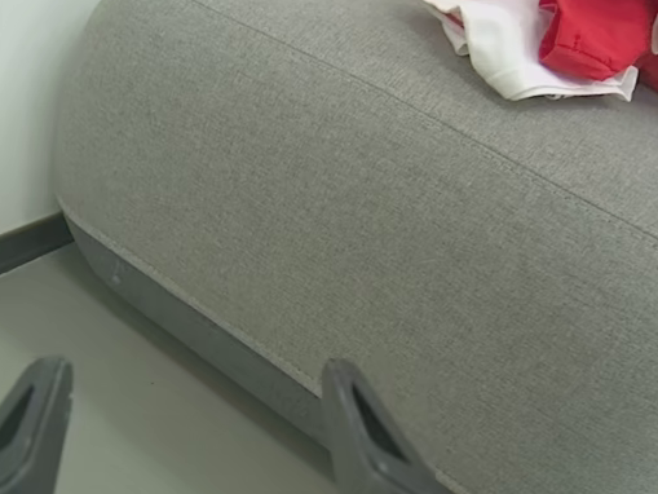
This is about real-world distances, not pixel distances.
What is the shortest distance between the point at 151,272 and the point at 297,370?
0.489 ft

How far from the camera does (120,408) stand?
1.726 ft

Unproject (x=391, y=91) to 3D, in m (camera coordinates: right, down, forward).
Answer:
(0.037, -0.096, 0.433)

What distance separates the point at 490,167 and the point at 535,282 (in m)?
0.07

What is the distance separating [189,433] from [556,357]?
0.30m

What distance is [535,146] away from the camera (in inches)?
16.49

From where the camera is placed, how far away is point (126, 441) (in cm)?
50.0

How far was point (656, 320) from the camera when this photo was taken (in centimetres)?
39.0

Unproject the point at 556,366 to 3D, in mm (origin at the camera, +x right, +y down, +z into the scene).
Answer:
(136, 74, 406)

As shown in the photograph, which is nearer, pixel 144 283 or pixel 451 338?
pixel 451 338

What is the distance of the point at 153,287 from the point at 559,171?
311 mm

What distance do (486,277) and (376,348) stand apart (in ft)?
0.29

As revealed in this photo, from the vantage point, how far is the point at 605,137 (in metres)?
0.44

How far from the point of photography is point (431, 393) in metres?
0.44

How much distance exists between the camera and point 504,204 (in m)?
0.41

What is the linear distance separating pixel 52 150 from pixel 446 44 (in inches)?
12.99

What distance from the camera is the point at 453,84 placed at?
439mm

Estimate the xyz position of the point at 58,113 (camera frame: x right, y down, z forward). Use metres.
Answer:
(-0.229, -0.117, 0.525)

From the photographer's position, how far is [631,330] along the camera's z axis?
39.2cm

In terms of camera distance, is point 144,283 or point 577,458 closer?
point 577,458
